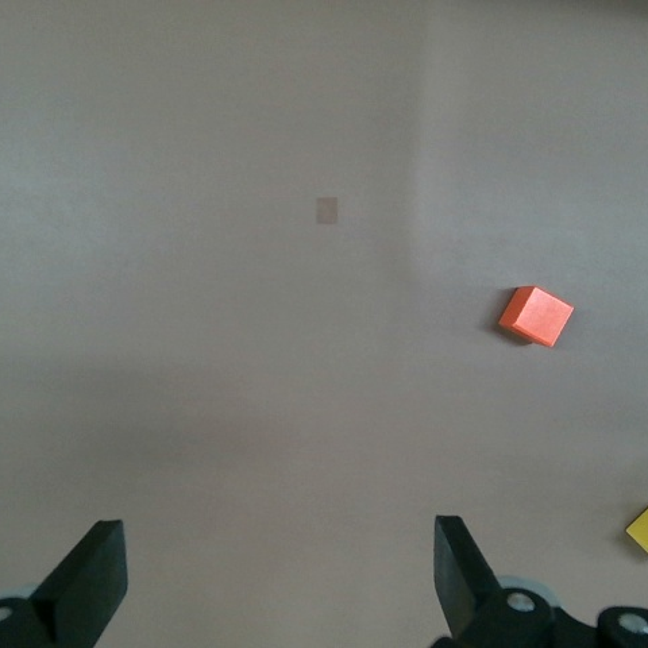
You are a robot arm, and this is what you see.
Question: If each half of the frame held a separate inventory, which half's inventory, right or left, would contain the orange cube seen at (536, 313)?
Answer: Right.

Question: Of the two upright gridlines in a rule-of-thirds overlay, which one, left or right, is closer to the orange cube seen at (536, 313)?
Answer: Right.

